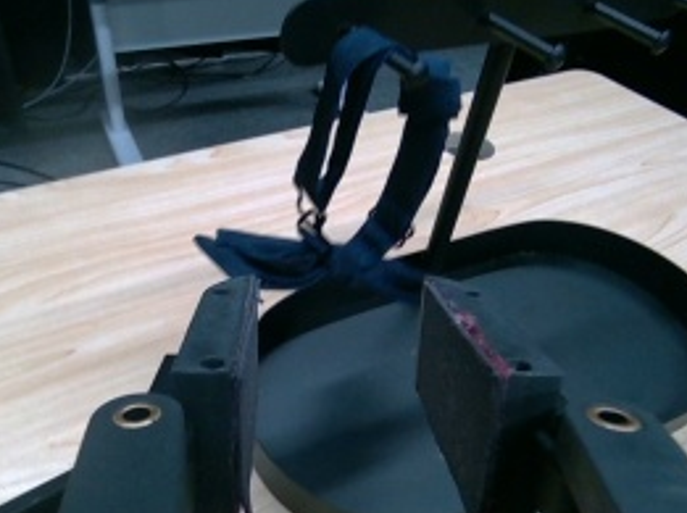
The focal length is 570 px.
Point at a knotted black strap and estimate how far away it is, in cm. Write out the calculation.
Location: (290, 264)
Opposite edges: (303, 285), (357, 30)
Size in pixels = sqrt((357 - 303)**2 + (285 - 30)**2) = 261 px
Physical size ~ 9.5 cm
Depth = focal length * physical size / size in pixels = 570 * 9.5 / 261 = 20.7 cm
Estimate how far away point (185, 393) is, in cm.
7.4
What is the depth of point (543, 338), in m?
0.351
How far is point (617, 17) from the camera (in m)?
0.242
